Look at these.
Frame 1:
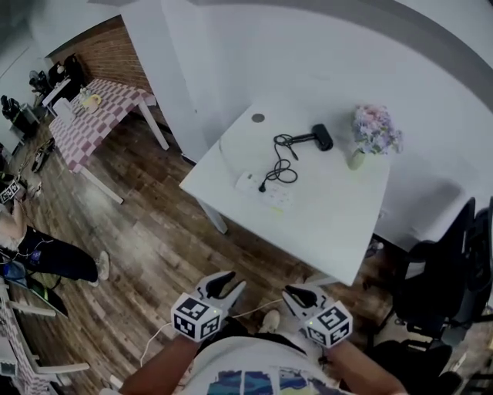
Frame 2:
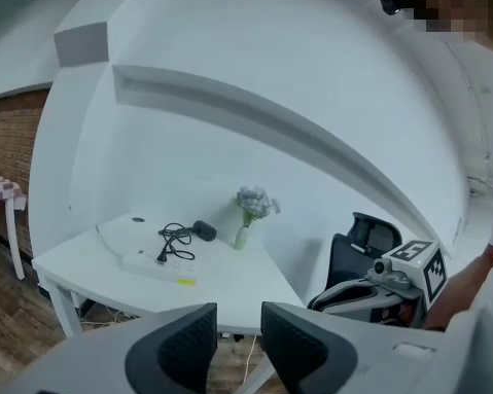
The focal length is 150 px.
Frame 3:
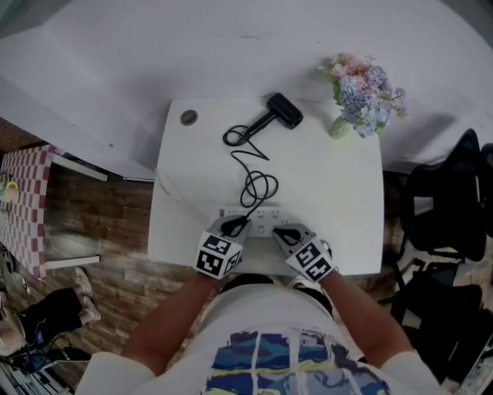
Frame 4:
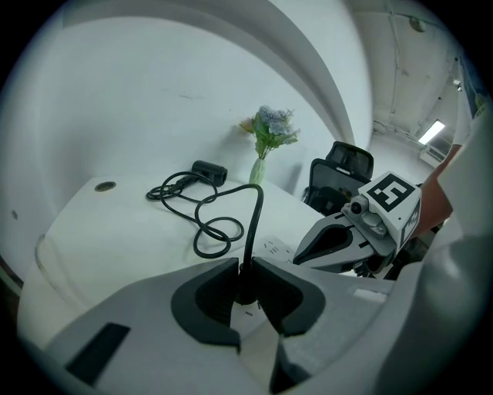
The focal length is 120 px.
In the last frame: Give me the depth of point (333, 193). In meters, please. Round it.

0.76 m

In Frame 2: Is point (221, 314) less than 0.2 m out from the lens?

no

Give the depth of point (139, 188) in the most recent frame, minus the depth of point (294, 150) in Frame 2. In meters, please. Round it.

-0.66 m

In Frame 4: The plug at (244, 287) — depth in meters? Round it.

0.09 m

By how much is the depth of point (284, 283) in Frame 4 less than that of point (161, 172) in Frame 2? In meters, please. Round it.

0.73 m

